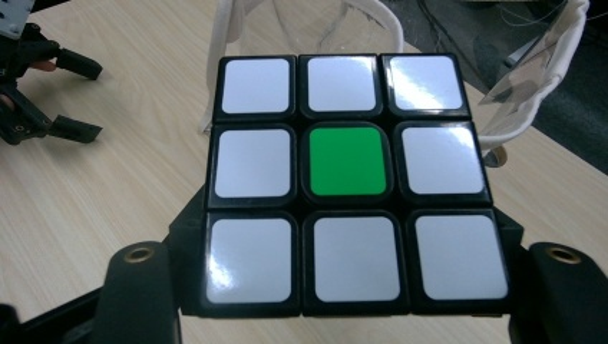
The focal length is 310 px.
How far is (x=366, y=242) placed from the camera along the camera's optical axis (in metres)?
0.069

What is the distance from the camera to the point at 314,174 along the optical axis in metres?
0.074

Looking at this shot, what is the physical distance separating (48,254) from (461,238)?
1.109 feet

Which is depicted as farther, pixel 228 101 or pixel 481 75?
pixel 481 75

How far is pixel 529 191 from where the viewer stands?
356 mm

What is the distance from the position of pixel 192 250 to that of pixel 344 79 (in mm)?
58

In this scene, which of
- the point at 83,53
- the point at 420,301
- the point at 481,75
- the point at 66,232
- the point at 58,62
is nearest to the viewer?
the point at 420,301

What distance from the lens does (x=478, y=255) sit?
68mm

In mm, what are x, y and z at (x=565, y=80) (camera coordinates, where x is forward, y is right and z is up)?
(1446, 1225, 424)

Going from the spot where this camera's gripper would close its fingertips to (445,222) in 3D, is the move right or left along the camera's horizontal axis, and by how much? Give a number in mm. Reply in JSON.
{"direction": "right", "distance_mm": 23}

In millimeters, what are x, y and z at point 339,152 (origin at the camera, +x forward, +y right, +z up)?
(76, 9, 5)

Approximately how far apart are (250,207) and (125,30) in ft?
1.538

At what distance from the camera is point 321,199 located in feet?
0.237

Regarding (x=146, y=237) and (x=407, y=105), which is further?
(x=146, y=237)

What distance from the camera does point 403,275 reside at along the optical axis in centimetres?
6.6

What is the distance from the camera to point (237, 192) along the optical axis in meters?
0.073

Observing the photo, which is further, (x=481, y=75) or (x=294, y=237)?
(x=481, y=75)

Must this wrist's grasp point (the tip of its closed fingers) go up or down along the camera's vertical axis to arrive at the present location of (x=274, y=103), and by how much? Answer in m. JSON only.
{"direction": "up", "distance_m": 0.024}

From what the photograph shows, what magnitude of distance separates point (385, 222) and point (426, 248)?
0.034ft

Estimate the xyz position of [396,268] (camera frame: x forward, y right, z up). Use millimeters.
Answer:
(66, 20, -21)

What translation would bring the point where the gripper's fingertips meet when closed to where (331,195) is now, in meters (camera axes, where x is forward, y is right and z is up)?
(-0.040, -0.002, 0.001)

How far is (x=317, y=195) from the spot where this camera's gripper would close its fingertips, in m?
0.040

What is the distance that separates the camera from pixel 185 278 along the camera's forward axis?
7.1 cm

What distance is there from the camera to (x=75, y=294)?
261 millimetres

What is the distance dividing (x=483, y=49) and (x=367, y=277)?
5.926 ft

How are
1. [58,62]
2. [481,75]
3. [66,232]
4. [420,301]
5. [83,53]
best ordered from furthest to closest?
[481,75], [83,53], [58,62], [66,232], [420,301]

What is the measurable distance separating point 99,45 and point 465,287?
1.626ft
